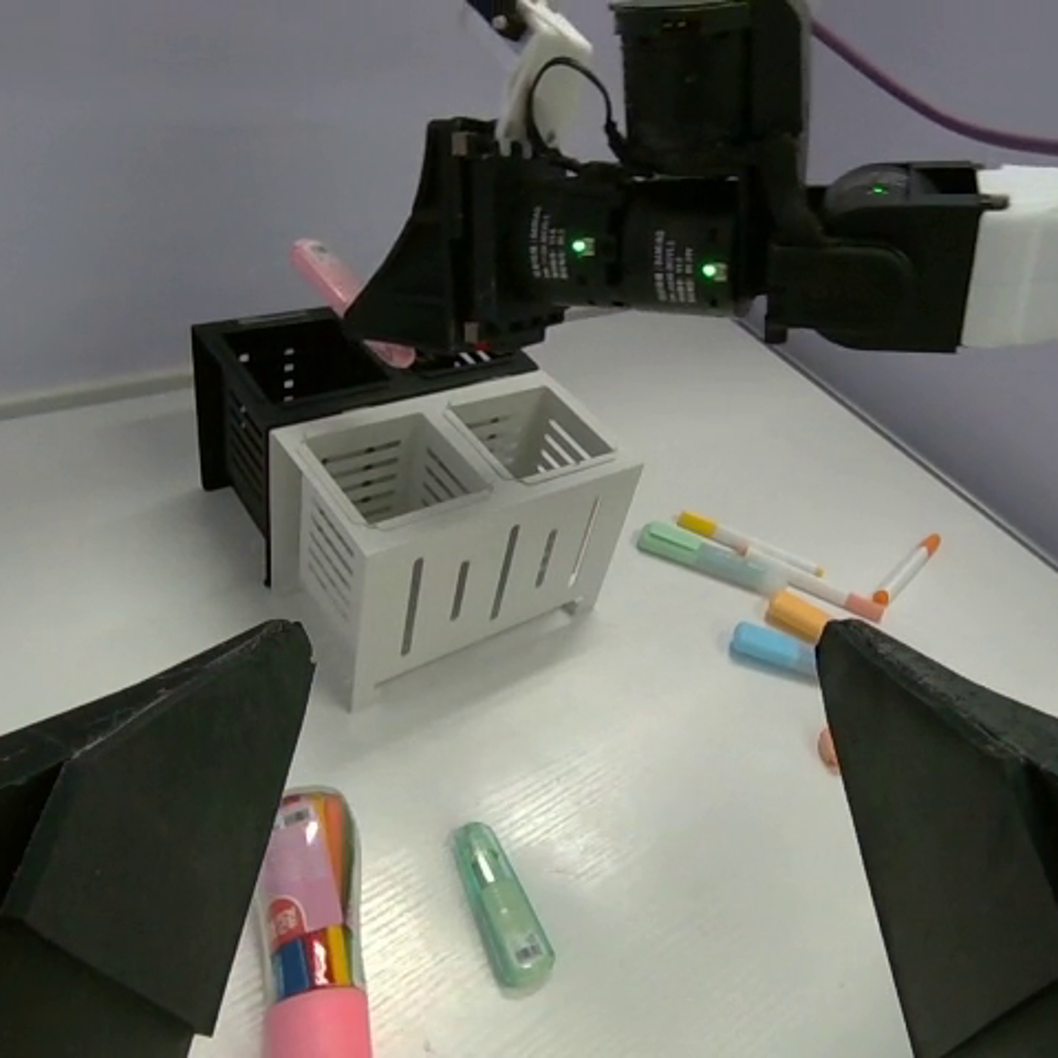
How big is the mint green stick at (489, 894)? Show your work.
True span ≈ 8.7 cm
Opposite edges: (456, 828), (536, 988)
Span in pixels = √((536 − 456)² + (988 − 828)²) = 179 px
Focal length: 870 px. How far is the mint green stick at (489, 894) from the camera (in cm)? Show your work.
Depth = focal length × true span / span in pixels = 870 × 8.7 / 179 = 42.3 cm
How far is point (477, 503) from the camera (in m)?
0.46
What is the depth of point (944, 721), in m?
0.10
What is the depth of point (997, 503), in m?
0.87
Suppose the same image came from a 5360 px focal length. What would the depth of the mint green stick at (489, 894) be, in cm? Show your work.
Depth = focal length × true span / span in pixels = 5360 × 8.7 / 179 = 260.5 cm
